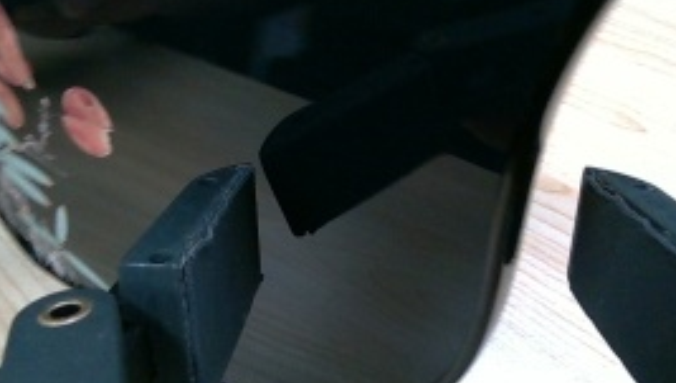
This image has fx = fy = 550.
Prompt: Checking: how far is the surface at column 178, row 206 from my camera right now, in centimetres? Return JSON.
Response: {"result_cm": 8.4}

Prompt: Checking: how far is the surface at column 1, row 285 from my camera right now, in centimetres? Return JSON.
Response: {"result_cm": 18.9}

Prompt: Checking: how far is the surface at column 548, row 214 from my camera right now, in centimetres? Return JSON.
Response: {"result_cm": 20.7}

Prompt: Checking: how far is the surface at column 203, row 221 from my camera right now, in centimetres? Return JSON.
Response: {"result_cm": 7.9}

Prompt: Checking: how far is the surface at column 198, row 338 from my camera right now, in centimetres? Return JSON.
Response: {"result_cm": 7.2}

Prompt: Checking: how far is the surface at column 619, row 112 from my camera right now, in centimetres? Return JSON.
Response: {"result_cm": 24.6}

